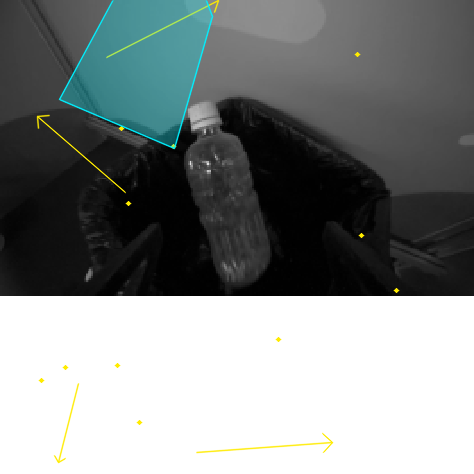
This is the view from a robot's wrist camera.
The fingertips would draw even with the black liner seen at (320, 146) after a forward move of 186 mm.
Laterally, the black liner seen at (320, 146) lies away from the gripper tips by 144 mm right.
